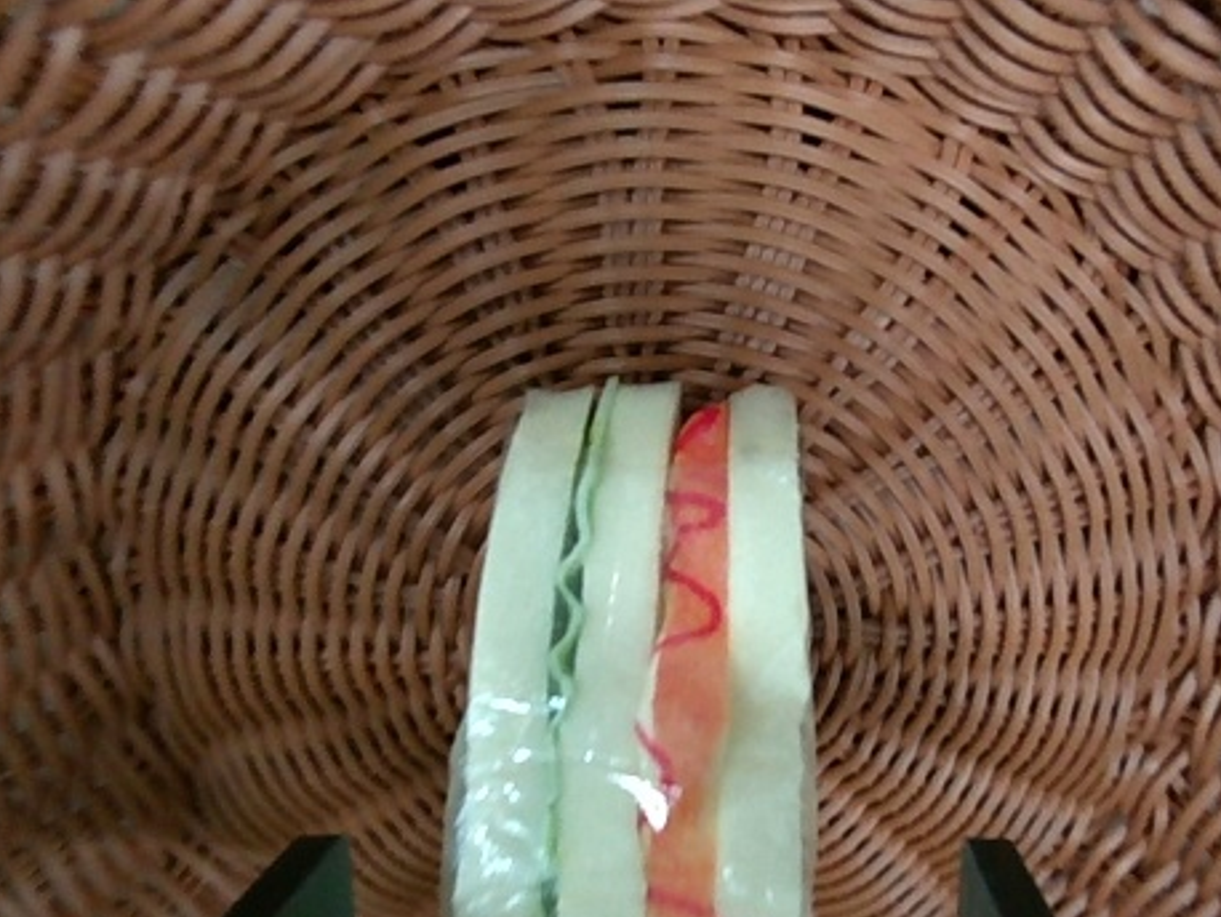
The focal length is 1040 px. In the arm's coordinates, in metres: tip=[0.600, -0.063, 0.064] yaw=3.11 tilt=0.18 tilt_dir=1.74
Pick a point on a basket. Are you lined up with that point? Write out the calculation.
Basket: at (1086, 182)
Going straight down, the gripper lands at: (663, 854)
Gap right in the image ≈ 0.075 m
Gap up in the image ≈ 0.098 m
Image right, in the arm's axes = (cos(yaw), sin(yaw)) = (cos(3.11), sin(3.11)) = (-1.000, 0.032)
Image up, in the arm's axes = (-sin(yaw), cos(yaw)) = (-0.032, -1.000)
Move = gap right * image right + gap up * image up = 0.075 * (-1.000, 0.032) + 0.098 * (-0.032, -1.000) = (-0.078, -0.096) m
New position = tip + move = (0.600, -0.063) + (-0.078, -0.096) = (0.522, -0.159) m
Distance to move = sqrt((-0.078)^2 + (-0.096)^2) = 0.124 m
Lined up (within 0.02 m)? 0.124 >= 0.02, so no
